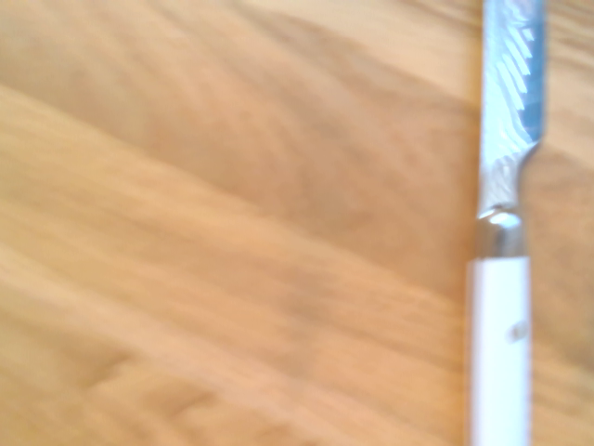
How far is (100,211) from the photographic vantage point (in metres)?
0.160

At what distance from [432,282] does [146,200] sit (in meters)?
0.084

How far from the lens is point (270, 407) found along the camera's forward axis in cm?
16.1

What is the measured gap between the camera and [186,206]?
0.523 ft

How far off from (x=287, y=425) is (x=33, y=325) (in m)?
0.077

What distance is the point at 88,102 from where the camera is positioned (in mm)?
159

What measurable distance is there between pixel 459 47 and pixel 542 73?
0.023m

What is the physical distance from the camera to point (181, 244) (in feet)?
0.524

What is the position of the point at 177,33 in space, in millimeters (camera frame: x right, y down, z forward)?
(-34, -51, 158)

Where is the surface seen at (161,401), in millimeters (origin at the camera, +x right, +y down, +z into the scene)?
(-39, 52, 162)

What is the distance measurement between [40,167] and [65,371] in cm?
5.8

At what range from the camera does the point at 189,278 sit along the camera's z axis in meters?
0.160

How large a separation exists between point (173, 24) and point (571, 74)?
0.111 metres

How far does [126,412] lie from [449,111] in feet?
0.408

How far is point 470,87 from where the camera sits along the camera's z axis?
0.156 m

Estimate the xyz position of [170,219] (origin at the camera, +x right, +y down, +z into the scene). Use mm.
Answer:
(-36, 1, 160)

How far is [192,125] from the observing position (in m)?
0.159

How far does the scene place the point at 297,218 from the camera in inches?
6.25
